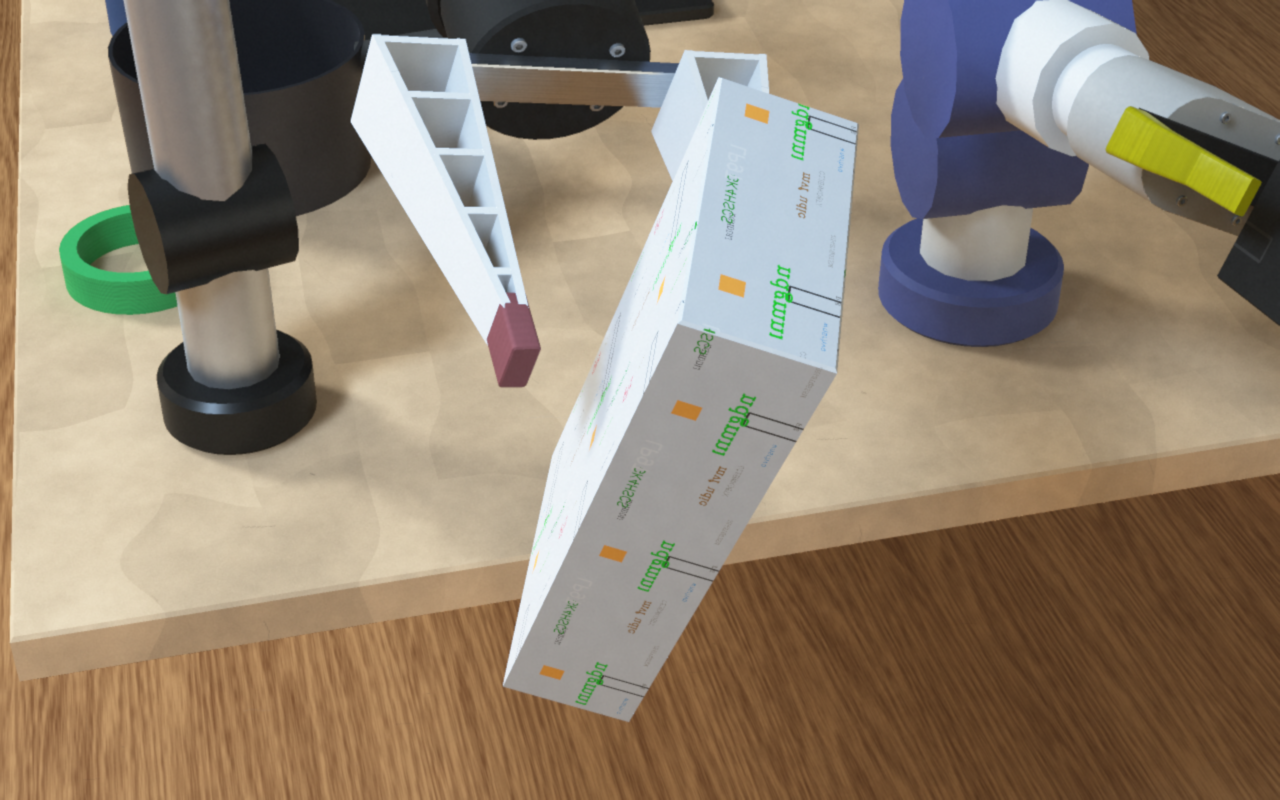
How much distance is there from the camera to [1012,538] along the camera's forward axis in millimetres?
1962

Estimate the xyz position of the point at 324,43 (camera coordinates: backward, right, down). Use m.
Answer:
(-1.339, -0.224, -0.253)

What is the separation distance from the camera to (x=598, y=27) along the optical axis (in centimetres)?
60.7

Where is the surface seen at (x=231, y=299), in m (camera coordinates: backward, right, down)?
(-1.008, -0.219, -0.054)

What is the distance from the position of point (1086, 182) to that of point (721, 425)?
0.903 meters

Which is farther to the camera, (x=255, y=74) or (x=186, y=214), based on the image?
(x=255, y=74)

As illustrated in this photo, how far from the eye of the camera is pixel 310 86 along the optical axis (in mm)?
1218

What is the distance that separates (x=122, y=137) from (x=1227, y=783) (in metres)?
1.095

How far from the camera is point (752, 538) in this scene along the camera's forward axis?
1.012 meters

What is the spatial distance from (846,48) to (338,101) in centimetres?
44.1

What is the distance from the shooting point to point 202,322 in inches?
39.99

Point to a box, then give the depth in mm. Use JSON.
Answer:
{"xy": [689, 398], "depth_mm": 463}

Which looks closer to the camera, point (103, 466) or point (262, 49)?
point (103, 466)

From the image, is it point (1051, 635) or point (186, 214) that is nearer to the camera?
point (186, 214)

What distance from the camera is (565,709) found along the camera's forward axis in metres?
1.755

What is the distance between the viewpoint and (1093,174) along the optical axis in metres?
1.319

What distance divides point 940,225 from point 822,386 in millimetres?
698

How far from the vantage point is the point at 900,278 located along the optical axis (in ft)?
3.751
